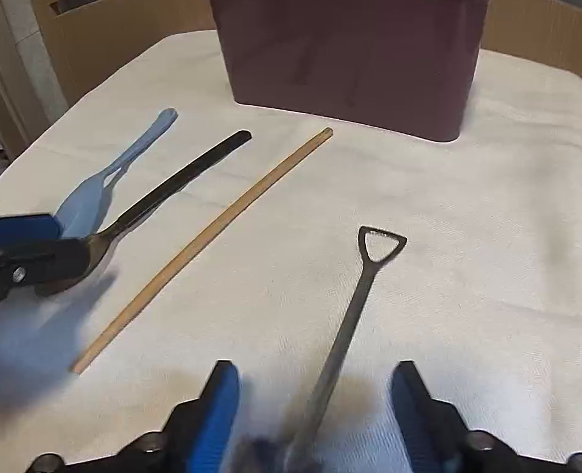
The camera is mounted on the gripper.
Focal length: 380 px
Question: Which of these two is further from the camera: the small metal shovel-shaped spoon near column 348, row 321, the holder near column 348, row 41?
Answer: holder

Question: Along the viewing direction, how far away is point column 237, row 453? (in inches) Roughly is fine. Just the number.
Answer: 5

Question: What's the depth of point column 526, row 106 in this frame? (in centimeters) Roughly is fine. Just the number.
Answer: 25

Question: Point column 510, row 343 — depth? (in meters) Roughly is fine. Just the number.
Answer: 0.13

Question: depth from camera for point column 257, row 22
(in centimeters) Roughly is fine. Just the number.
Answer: 22

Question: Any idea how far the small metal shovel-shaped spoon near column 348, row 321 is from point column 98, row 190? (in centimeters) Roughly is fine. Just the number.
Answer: 17

